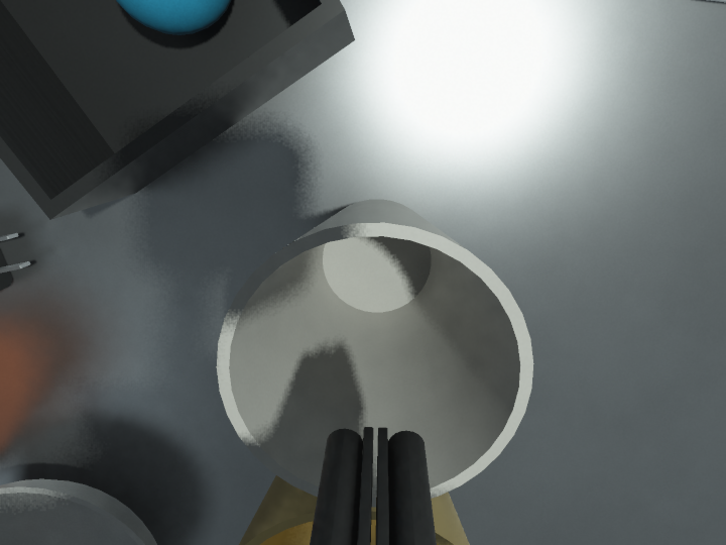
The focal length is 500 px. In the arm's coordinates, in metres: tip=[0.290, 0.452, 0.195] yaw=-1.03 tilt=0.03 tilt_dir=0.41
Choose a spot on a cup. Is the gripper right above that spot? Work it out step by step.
Cup: at (375, 348)
Going straight down, the gripper lands at: (378, 278)
Offset right in the picture ≈ -0.001 m
Offset up in the picture ≈ -0.018 m
Picture right, in the arm's axes = (cos(yaw), sin(yaw)) = (cos(-1.03), sin(-1.03)) = (0.515, -0.857)
Picture up, in the arm's axes = (-sin(yaw), cos(yaw)) = (0.857, 0.515)
Move = offset right · picture right + offset up · picture up = -0.001 · (0.515, -0.857) + (-0.018) · (0.857, 0.515) = (-0.016, -0.008) m
Target = tip + move = (0.290, 0.452) + (-0.016, -0.008) = (0.274, 0.444) m
Distance to move = √((-0.016)² + (-0.008)²) = 0.018 m
Lined up (within 0.02 m)? 0.018 < 0.02, so yes
